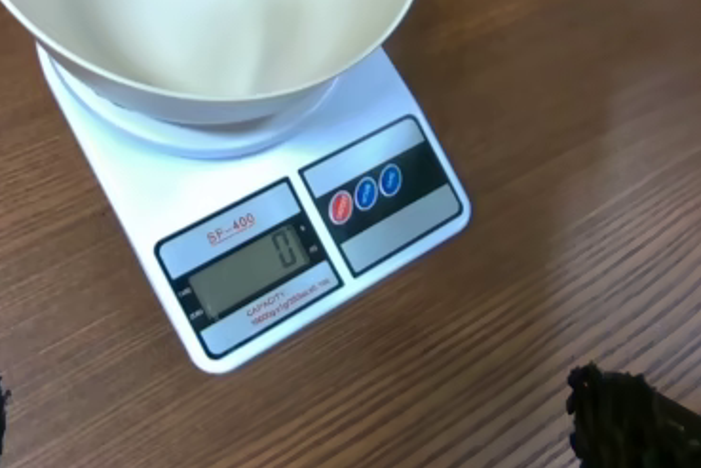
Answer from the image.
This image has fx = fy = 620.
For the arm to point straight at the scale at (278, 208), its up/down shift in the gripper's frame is 6.1 centimetres down.
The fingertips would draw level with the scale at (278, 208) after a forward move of 17.2 centimetres.
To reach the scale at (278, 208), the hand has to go left.
